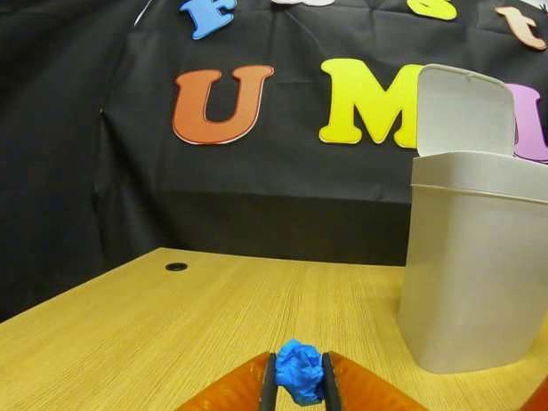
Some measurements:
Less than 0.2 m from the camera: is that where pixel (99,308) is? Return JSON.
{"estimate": false}
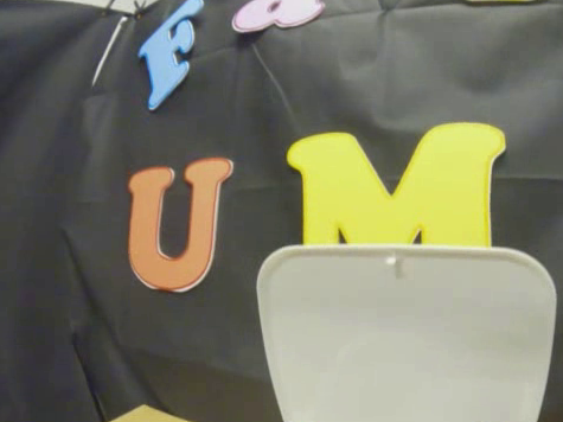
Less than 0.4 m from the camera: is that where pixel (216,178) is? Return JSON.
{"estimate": false}
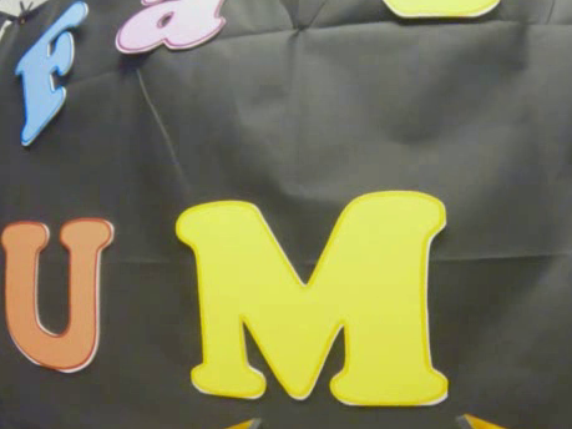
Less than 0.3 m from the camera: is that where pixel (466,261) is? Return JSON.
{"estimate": false}
